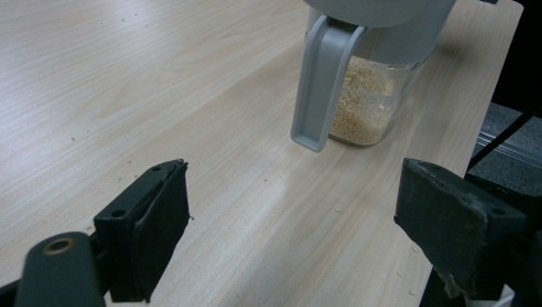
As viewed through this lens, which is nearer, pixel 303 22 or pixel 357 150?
pixel 357 150

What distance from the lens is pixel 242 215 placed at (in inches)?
6.42

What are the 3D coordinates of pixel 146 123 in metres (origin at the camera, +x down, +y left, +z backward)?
(-0.023, 0.094, -0.209)

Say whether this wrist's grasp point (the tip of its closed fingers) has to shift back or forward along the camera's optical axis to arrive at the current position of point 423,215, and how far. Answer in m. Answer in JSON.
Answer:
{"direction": "back", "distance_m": 0.029}

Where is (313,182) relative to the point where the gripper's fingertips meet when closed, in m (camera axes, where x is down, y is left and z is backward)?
(0.011, -0.018, -0.067)

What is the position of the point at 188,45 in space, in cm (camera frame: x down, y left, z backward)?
(-11.2, 8.6, -28.7)

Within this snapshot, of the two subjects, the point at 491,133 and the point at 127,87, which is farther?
the point at 491,133

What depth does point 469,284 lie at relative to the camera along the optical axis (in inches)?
2.67

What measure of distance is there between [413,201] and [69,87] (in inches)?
10.60

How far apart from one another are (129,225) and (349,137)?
16.0 centimetres

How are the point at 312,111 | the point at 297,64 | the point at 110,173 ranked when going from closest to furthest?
the point at 312,111 < the point at 110,173 < the point at 297,64

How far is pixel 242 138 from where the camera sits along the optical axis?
20.4 centimetres

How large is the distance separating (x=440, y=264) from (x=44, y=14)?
43.5cm

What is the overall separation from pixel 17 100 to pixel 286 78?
22.1cm

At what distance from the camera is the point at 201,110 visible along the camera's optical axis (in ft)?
0.727

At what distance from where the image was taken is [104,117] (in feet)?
0.693

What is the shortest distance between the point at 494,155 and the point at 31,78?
4.475 ft

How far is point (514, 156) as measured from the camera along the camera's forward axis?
106.1 cm

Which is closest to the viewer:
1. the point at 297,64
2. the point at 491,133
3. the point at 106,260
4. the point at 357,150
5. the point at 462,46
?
the point at 106,260

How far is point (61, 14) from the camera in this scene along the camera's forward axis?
1.051 feet

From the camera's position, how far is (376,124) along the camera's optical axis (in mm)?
184

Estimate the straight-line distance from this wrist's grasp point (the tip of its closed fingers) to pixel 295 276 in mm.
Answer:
62

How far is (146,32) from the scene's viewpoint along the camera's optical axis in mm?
301

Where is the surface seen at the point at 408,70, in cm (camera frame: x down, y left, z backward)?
(-4.7, -7.8, -15.6)

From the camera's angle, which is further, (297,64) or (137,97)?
(297,64)

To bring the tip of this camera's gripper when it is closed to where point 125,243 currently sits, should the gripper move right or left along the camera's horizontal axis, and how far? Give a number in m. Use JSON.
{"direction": "left", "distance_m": 0.042}

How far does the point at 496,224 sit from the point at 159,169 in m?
0.090
